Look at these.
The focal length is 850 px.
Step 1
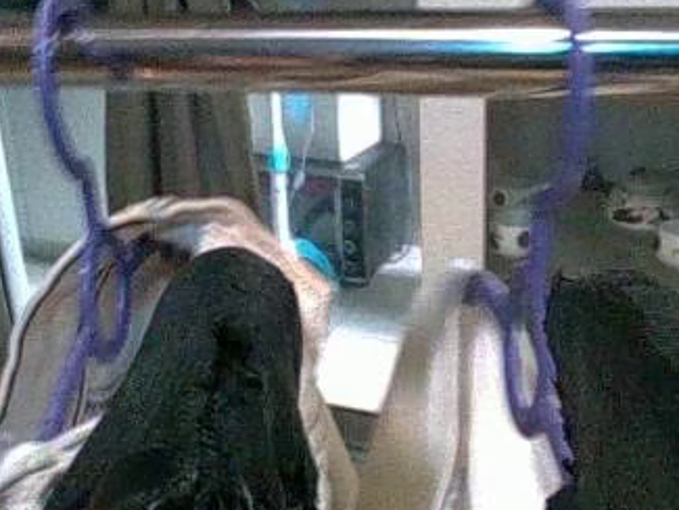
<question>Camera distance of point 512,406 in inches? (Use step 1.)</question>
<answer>10.8</answer>
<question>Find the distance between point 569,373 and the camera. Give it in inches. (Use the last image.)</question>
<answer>3.7</answer>
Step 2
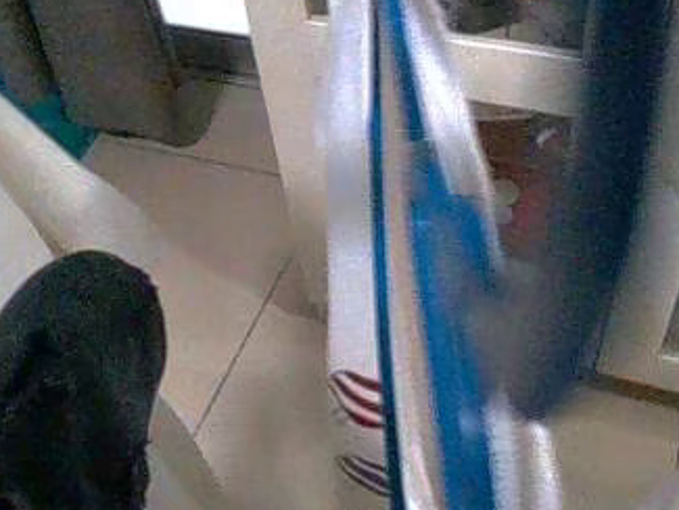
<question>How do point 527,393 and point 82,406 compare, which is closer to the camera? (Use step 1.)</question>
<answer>point 527,393</answer>
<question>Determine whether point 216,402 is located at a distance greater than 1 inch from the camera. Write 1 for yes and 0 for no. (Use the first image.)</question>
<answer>1</answer>
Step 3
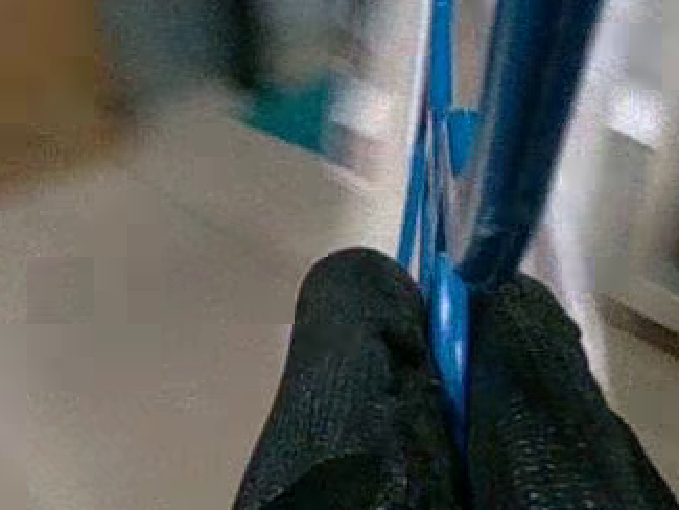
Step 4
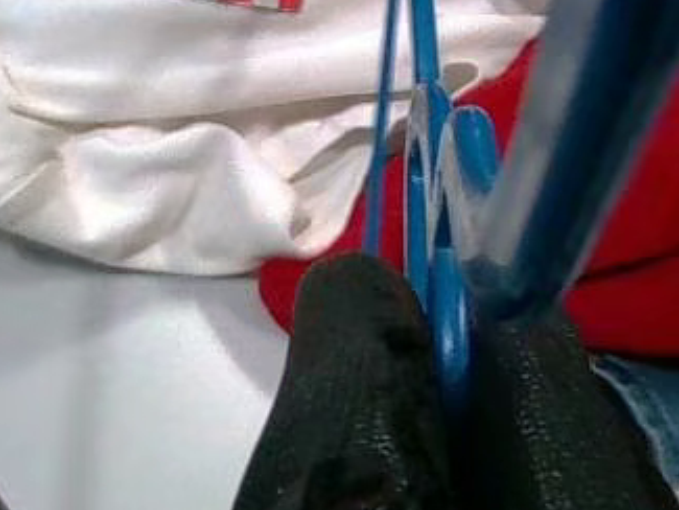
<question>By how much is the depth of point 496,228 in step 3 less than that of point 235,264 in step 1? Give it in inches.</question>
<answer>1.0</answer>
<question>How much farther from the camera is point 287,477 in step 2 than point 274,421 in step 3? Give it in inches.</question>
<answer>36.1</answer>
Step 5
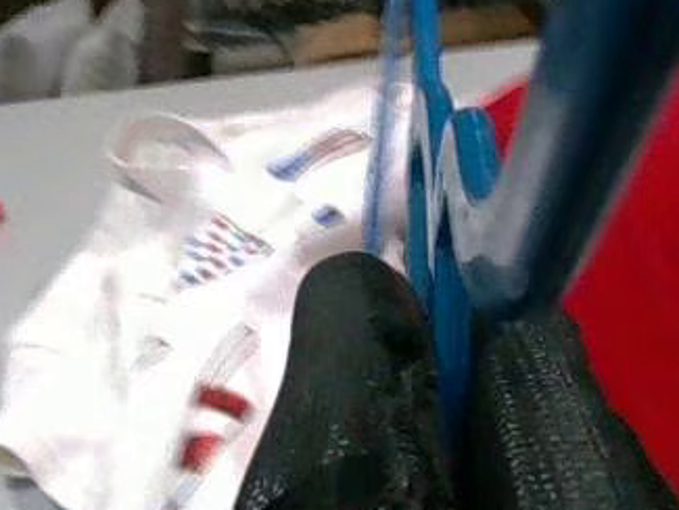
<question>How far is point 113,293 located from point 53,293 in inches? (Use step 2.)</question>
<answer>0.3</answer>
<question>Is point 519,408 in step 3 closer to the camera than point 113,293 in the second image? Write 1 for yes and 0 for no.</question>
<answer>1</answer>
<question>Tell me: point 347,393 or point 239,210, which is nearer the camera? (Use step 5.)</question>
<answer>point 347,393</answer>
